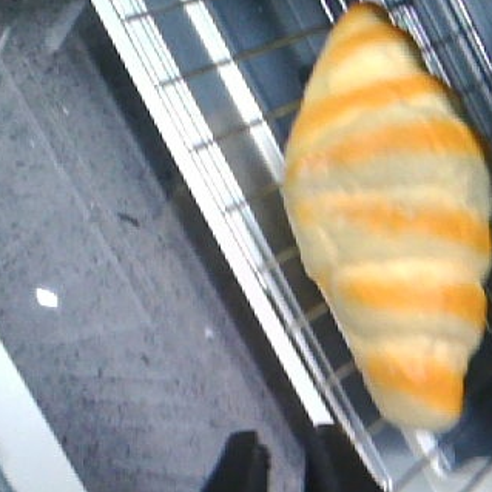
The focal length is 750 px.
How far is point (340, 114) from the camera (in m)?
0.24
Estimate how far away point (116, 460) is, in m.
0.28
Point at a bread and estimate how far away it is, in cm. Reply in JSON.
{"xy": [386, 192], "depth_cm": 23.4}
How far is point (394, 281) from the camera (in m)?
0.24
